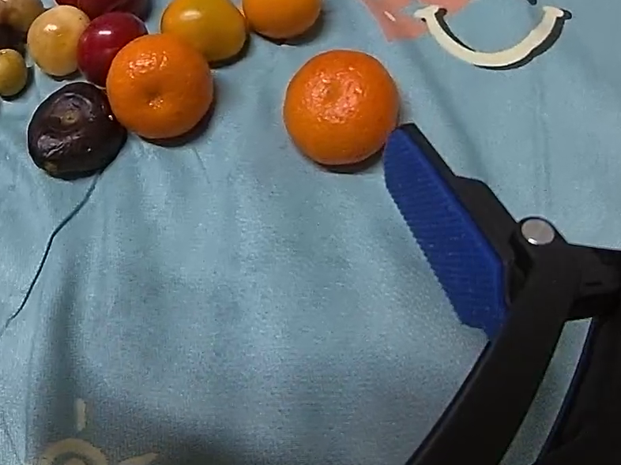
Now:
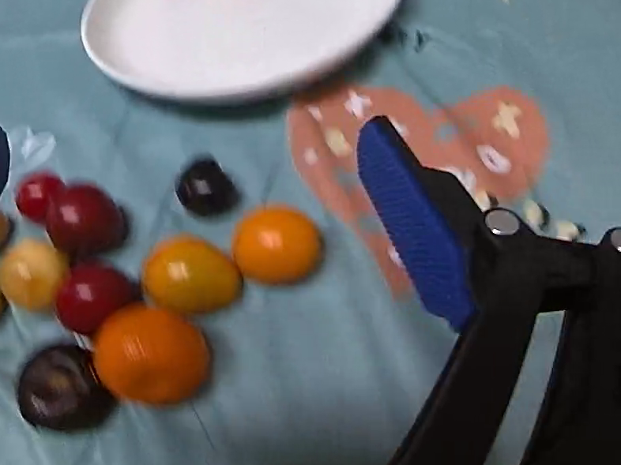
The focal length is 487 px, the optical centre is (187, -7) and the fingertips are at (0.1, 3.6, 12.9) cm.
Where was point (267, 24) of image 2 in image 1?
out of view
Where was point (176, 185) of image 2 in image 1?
out of view
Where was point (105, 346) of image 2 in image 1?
[116, 68]
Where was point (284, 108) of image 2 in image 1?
out of view
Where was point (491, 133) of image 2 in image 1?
out of view
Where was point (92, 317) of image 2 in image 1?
[108, 52]
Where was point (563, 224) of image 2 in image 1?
[549, 8]
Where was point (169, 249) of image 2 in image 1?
out of view
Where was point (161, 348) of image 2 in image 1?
[167, 57]
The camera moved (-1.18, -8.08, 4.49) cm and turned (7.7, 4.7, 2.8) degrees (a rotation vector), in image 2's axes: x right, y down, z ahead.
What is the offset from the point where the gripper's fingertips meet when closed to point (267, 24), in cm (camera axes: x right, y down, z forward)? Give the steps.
Same point in image 1: out of view, so can't triangulate
Depth ≈ 36.9 cm
Right of the camera = (x - centre x) * depth / focal length = (267 - 187) * 36.9 / 487 = 6.1 cm
Down from the camera = (y - centre y) * depth / focal length = (24 - (-7)) * 36.9 / 487 = 2.3 cm
Offset = (right, down, depth) - fingertips = (6.1, 2.3, 36.9) - (0.1, 3.6, 12.9) = (6.0, -1.3, 24.0) cm
Between the fingers? no
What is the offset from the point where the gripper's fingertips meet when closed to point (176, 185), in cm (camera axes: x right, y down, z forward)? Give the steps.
Same point in image 1: out of view, so can't triangulate
Depth ≈ 24.9 cm
Right of the camera ≈ -0.6 cm
Down from the camera ≈ 10.4 cm
Offset = (right, down, depth) - fingertips = (-0.6, 10.4, 24.9) - (0.1, 3.6, 12.9) = (-0.7, 6.8, 12.0) cm
Between the fingers? no
